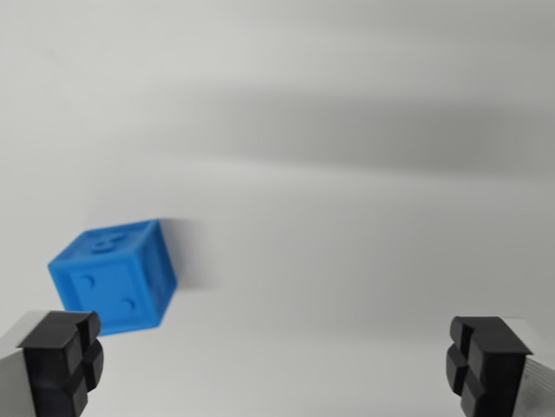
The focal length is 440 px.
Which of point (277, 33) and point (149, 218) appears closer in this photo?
point (277, 33)

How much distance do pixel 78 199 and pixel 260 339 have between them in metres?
0.16

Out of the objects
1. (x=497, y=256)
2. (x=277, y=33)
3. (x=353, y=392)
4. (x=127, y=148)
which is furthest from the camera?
(x=353, y=392)

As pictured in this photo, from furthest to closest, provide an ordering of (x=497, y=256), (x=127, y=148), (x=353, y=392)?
(x=353, y=392) > (x=497, y=256) > (x=127, y=148)

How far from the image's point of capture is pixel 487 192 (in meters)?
0.29

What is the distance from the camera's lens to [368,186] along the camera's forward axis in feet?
0.96

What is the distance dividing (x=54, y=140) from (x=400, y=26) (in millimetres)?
225

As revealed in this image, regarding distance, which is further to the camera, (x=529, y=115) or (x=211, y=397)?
(x=211, y=397)

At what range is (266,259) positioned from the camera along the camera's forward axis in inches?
12.18

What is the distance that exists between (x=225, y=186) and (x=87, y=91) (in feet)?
0.33

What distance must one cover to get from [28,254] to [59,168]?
0.223ft

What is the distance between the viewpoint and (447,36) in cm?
26.4

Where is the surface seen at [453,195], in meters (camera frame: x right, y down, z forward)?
(0.114, -0.009, 0.296)

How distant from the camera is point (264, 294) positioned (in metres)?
0.32

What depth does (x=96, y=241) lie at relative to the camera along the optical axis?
276 millimetres

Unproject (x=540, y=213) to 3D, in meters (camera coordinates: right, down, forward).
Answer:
(0.175, 0.002, 0.300)

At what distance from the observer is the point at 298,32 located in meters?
0.26

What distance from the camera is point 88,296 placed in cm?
26.0

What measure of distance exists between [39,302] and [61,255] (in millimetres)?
86

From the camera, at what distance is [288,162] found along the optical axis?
0.940 ft

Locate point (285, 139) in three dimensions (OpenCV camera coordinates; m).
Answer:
(0.001, -0.045, 0.282)

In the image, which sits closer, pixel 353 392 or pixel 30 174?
pixel 30 174

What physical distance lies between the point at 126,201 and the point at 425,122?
0.20m
